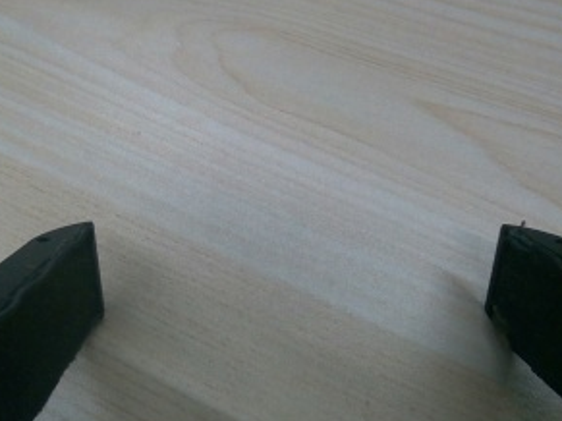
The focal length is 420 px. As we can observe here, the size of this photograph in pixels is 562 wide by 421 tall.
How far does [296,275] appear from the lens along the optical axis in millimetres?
105

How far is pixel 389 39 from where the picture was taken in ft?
0.480

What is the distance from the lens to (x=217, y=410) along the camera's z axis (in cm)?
8.9

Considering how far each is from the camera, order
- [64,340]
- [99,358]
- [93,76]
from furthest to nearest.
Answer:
[93,76], [99,358], [64,340]

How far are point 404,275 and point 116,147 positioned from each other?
8.7 centimetres

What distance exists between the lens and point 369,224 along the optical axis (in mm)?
113

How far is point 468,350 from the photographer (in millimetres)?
99

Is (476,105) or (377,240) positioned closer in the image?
(377,240)

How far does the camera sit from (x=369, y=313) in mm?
101

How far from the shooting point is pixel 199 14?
0.148m

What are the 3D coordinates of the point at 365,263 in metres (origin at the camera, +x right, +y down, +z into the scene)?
(0.021, 0.013, 0.107)

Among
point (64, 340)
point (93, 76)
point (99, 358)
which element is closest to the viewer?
point (64, 340)

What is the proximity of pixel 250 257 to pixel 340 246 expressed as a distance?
0.077ft

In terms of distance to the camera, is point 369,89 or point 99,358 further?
point 369,89

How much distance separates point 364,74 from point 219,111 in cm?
4.9

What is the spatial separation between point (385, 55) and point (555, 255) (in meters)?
0.092

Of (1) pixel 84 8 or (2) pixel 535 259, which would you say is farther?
(1) pixel 84 8

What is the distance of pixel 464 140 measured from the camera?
0.128m

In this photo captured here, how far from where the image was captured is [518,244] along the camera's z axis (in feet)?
0.270

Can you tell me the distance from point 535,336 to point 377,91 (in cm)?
8.4

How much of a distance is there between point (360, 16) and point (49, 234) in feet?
0.418

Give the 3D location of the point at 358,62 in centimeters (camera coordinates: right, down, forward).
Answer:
(2.5, -4.9, 14.0)

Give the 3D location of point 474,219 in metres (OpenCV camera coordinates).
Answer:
(0.052, 0.002, 0.115)
